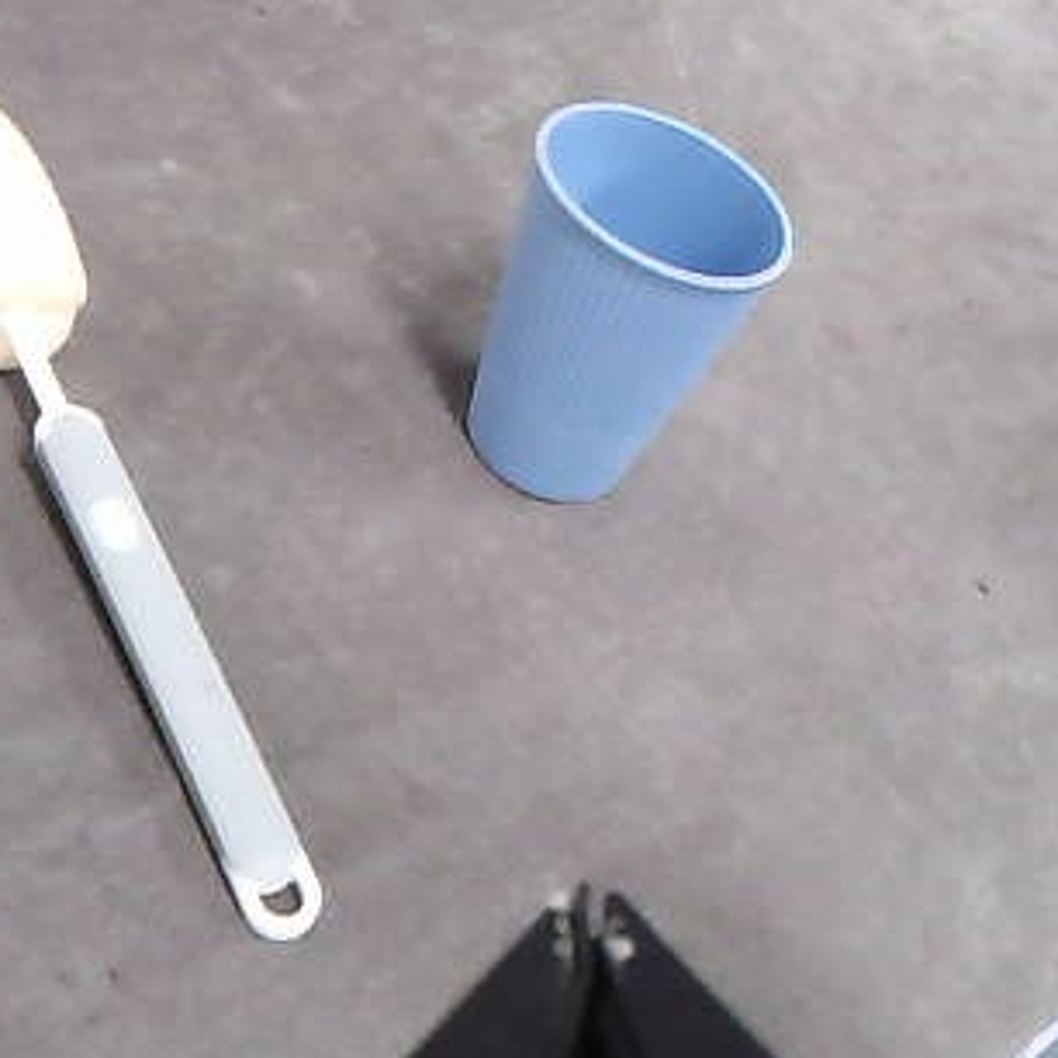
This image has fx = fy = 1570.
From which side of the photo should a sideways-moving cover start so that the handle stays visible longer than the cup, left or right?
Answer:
right
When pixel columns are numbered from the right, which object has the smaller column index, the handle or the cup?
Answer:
the cup
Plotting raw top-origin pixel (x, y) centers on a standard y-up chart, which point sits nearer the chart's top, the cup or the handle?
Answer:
the handle
